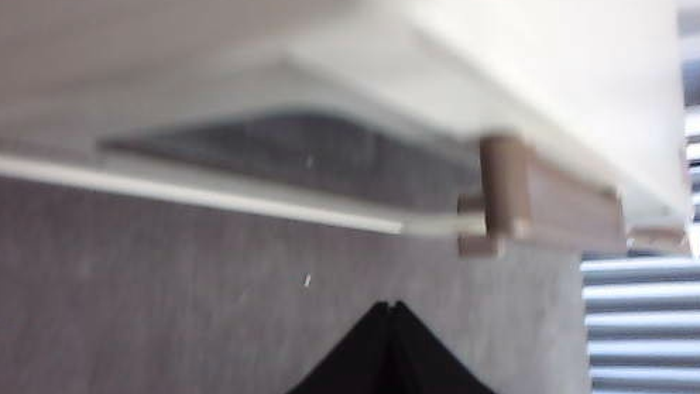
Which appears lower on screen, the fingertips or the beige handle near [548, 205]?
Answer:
The fingertips are lower in the 2D image.
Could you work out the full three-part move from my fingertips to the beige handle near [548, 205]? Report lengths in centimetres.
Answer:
Your fingertips get to the beige handle near [548, 205] if you move the hand 4.6 cm right, 0.1 cm up and 7.2 cm forward.
